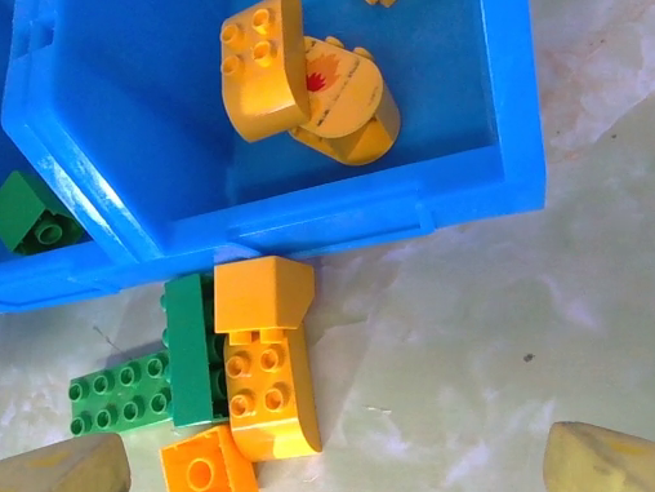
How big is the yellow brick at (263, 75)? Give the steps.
Actual size ~ 5.8 cm
Endpoints: (258, 4), (268, 136)
Size in the image = sqrt((268 - 258)**2 + (136 - 4)**2) = 132 px
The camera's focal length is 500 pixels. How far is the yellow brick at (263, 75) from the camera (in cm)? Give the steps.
Distance = focal length * actual size / size in the image = 500 * 5.8 / 132 = 22.0 cm
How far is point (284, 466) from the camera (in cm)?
21.8
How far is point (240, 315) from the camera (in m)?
0.203
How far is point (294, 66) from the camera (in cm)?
21.0
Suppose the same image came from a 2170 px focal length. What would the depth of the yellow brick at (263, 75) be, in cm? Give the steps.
Distance = focal length * actual size / size in the image = 2170 * 5.8 / 132 = 95.3 cm
